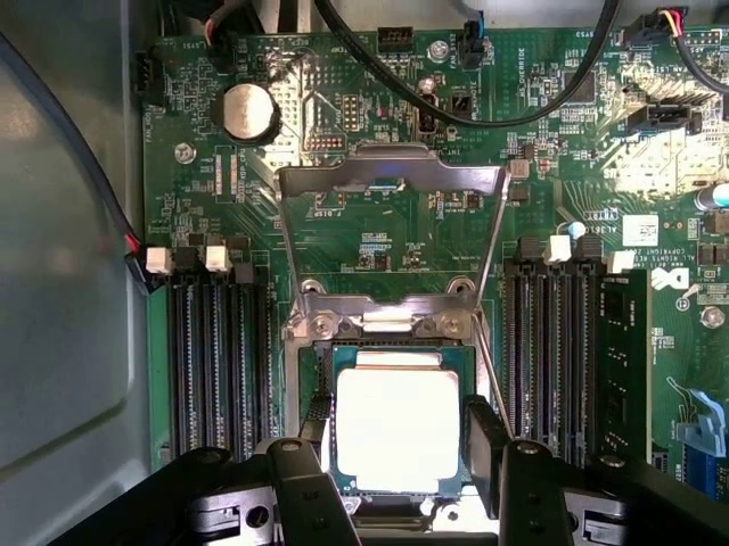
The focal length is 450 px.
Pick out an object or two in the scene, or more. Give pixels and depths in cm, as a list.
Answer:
- coin battery (248, 113): 16.2 cm
- cpu (400, 423): 13.7 cm

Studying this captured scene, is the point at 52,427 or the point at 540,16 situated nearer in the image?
the point at 52,427

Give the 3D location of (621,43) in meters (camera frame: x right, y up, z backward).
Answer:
(0.095, 0.087, -0.163)

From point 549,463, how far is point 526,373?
72 millimetres

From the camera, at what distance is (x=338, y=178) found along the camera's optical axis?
0.12m

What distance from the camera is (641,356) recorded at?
137 millimetres

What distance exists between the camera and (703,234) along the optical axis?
0.541 feet

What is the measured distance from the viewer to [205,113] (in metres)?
0.17

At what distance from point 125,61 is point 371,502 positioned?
0.18m

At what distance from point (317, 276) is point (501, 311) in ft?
0.23

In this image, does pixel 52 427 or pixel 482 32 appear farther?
pixel 482 32

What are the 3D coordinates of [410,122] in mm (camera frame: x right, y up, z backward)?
(17, 58, -166)

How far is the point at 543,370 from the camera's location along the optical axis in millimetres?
164

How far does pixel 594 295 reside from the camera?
0.16 m

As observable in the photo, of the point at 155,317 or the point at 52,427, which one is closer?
the point at 52,427

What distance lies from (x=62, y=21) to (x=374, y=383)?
14.0 cm

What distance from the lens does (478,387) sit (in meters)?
0.17

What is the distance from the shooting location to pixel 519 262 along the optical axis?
0.501ft
